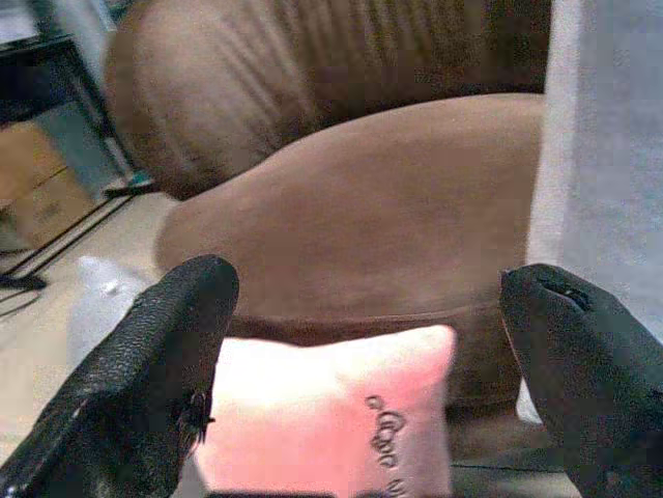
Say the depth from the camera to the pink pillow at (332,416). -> 33.8 centimetres
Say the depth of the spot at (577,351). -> 7.2 centimetres
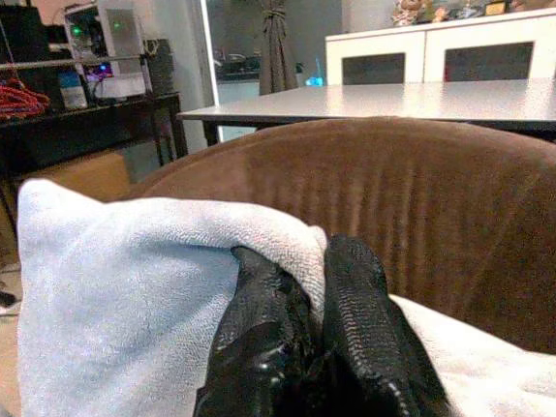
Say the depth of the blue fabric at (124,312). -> 10.8 centimetres
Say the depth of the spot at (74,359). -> 11.4 centimetres
